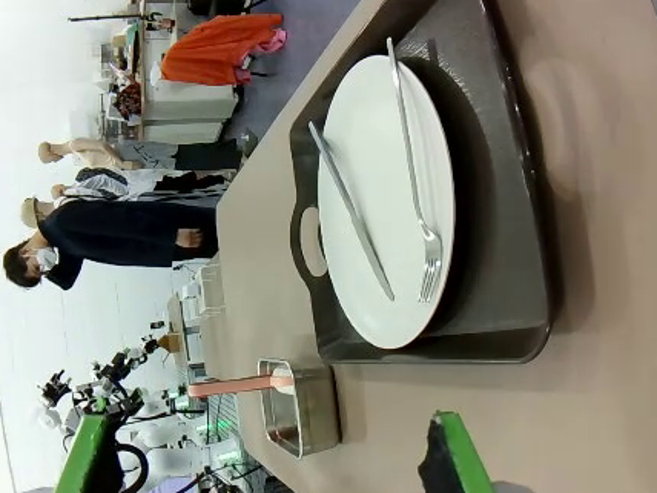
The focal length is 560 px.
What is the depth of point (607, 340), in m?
0.277
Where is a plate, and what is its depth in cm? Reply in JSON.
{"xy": [390, 195], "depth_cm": 47.8}
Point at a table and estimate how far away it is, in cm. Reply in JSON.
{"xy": [619, 286], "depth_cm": 26.6}
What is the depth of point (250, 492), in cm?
219.4
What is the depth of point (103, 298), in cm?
443.1
